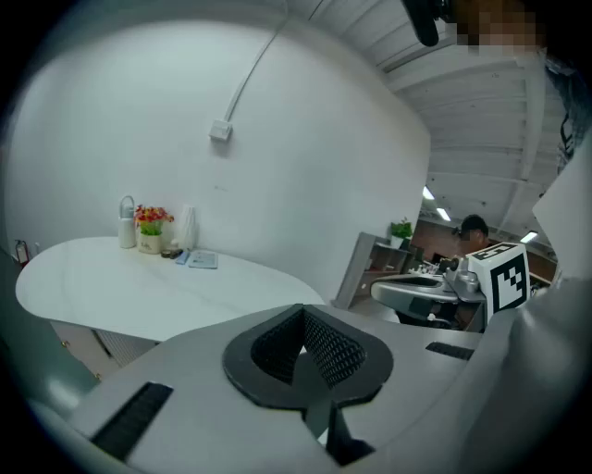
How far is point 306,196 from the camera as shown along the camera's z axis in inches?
30.97

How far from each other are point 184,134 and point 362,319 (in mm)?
895

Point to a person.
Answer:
(474, 229)

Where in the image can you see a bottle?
(125, 223)

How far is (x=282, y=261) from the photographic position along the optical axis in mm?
822

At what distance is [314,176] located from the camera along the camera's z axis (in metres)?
0.77

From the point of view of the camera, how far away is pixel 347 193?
0.89m

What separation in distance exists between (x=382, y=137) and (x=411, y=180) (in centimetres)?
59.1

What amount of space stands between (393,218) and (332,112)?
1014 mm

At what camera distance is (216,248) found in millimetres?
662

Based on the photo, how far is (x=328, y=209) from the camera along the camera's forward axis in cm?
86.3

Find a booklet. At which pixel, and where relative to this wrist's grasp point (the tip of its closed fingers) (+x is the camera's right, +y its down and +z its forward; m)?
(201, 262), offset (-0.417, 0.053, 0.395)

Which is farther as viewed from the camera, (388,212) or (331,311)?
(388,212)

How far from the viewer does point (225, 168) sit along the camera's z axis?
59.1cm

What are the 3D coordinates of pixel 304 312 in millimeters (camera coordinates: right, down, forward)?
(3, 56, 96)

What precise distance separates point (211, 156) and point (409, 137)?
1728mm

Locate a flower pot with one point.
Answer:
(149, 232)

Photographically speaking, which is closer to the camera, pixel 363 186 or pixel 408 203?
pixel 363 186

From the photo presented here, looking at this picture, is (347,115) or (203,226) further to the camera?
(347,115)

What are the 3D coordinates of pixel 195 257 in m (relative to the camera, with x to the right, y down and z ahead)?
(-0.449, 0.091, 0.518)

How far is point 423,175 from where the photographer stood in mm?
1259
